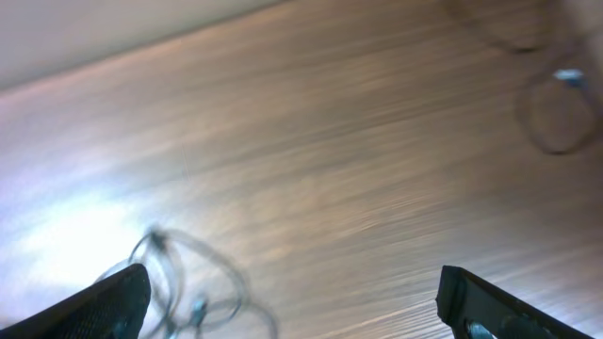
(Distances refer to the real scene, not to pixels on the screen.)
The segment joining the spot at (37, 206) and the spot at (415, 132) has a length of 58.4 cm.
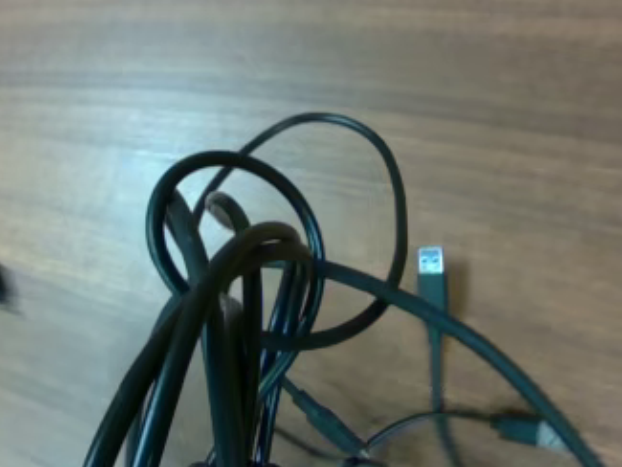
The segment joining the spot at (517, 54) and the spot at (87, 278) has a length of 29.7 cm.
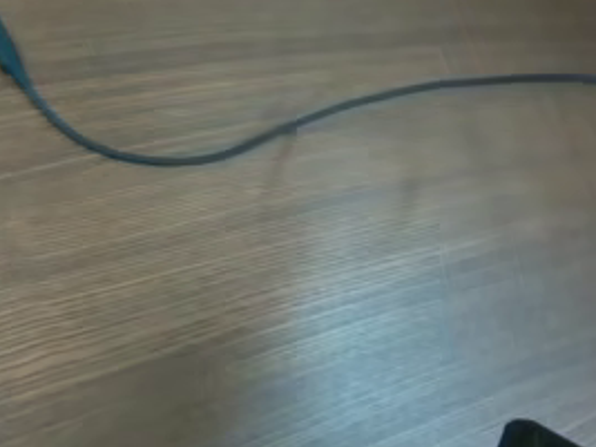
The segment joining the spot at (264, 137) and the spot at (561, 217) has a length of 24.6 cm.
